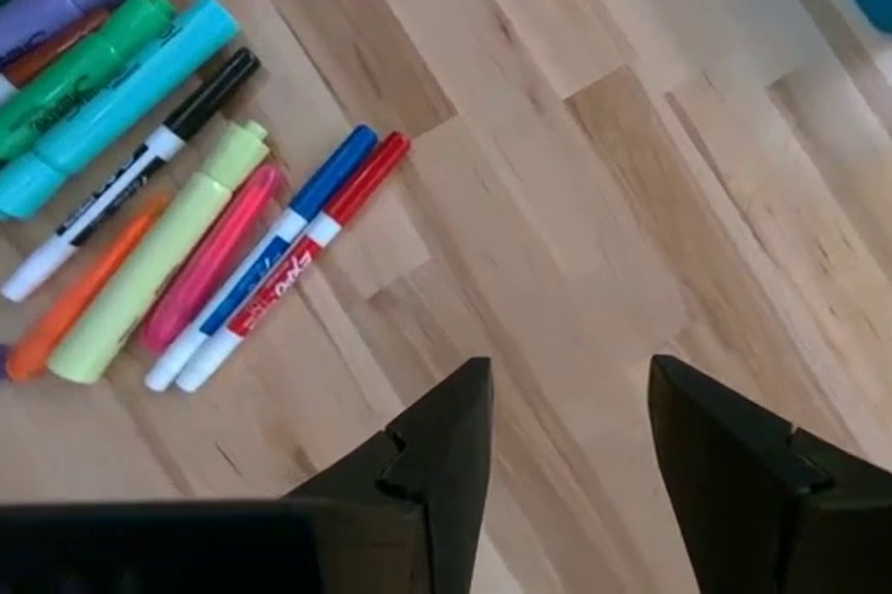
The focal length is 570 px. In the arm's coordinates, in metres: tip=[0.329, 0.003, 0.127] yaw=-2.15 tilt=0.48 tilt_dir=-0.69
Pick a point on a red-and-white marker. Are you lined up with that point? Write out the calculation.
Red-and-white marker: at (345, 204)
Going straight down, the gripper lands at: (525, 361)
Error right in the picture ≈ -0.078 m
Error up in the picture ≈ 0.066 m
Picture right, in the arm's axes = (cos(yaw), sin(yaw)) = (cos(-2.15), sin(-2.15)) = (-0.547, -0.837)
Picture up, in the arm's axes = (-sin(yaw), cos(yaw)) = (0.837, -0.547)
Move = error right * picture right + error up * picture up = -0.078 * (-0.547, -0.837) + 0.066 * (0.837, -0.547) = (0.098, 0.029) m
New position = tip + move = (0.329, 0.003) + (0.098, 0.029) = (0.427, 0.032) m
Length of the move = sqrt(0.098^2 + 0.029^2) = 0.102 m
Lined up (within 0.02 m)? 0.102 >= 0.02, so no
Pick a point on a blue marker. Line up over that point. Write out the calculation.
Blue marker: at (360, 143)
Going straight down, the gripper lands at: (525, 361)
Error right in the picture ≈ -0.072 m
Error up in the picture ≈ 0.093 m
Picture right, in the arm's axes = (cos(yaw), sin(yaw)) = (cos(-2.15), sin(-2.15)) = (-0.547, -0.837)
Picture up, in the arm's axes = (-sin(yaw), cos(yaw)) = (0.837, -0.547)
Move = error right * picture right + error up * picture up = -0.072 * (-0.547, -0.837) + 0.093 * (0.837, -0.547) = (0.117, 0.009) m
New position = tip + move = (0.329, 0.003) + (0.117, 0.009) = (0.446, 0.012) m
Length of the move = sqrt(0.117^2 + 0.009^2) = 0.117 m
Lined up before moving (within 0.02 m)? 0.117 >= 0.02, so no
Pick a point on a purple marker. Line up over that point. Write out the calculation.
Purple marker: at (35, 14)
Going straight down, the gripper lands at: (525, 361)
Error right in the picture ≈ -0.203 m
Error up in the picture ≈ 0.141 m
Picture right, in the arm's axes = (cos(yaw), sin(yaw)) = (cos(-2.15), sin(-2.15)) = (-0.547, -0.837)
Picture up, in the arm's axes = (-sin(yaw), cos(yaw)) = (0.837, -0.547)
Move = error right * picture right + error up * picture up = -0.203 * (-0.547, -0.837) + 0.141 * (0.837, -0.547) = (0.229, 0.093) m
New position = tip + move = (0.329, 0.003) + (0.229, 0.093) = (0.558, 0.096) m
Length of the move = sqrt(0.229^2 + 0.093^2) = 0.247 m
Lined up before moving (within 0.02 m)? 0.247 >= 0.02, so no
